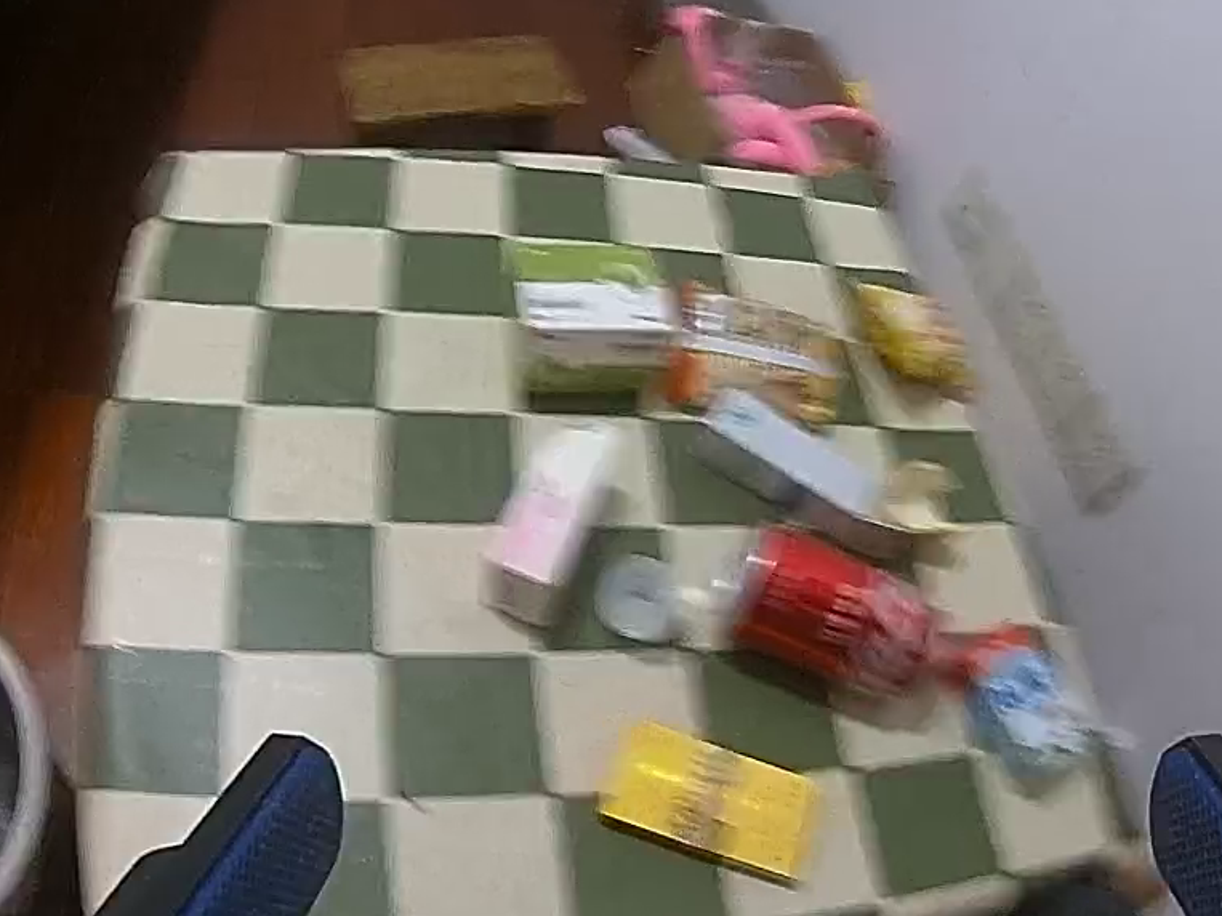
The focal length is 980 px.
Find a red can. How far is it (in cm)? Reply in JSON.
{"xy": [817, 609], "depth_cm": 49.5}
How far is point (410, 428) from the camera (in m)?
0.543
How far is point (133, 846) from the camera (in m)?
0.363
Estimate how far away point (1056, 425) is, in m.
1.061
